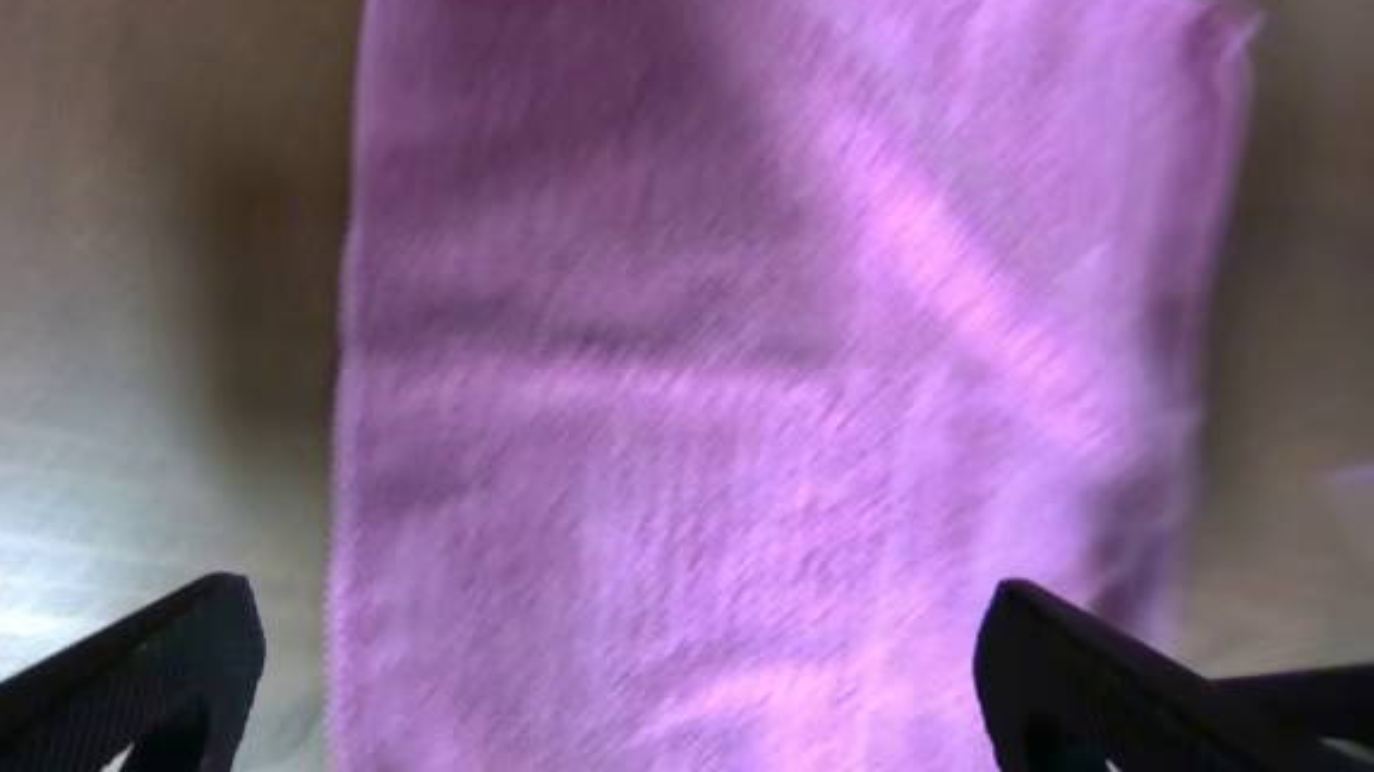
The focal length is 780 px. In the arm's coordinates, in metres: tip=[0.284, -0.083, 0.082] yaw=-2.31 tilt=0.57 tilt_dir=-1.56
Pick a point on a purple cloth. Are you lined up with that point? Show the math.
Purple cloth: pixel (794, 157)
Going straight down, the gripper lands at: (437, 458)
Offset right in the image ≈ 0.095 m
Offset up in the image ≈ 0.076 m
Image right, in the arm's axes = (cos(yaw), sin(yaw)) = (cos(-2.31), sin(-2.31)) = (-0.674, -0.739)
Image up, in the arm's axes = (-sin(yaw), cos(yaw)) = (0.739, -0.674)
Move = offset right · image right + offset up · image up = 0.095 · (-0.674, -0.739) + 0.076 · (0.739, -0.674) = (-0.008, -0.121) m
Goal = tip + move = (0.284, -0.083) + (-0.008, -0.121) = (0.276, -0.204) m
Length of the move = √((-0.008)² + (-0.121)²) = 0.121 m
Lined up (within 0.02 m)? 0.121 ≥ 0.02, so no
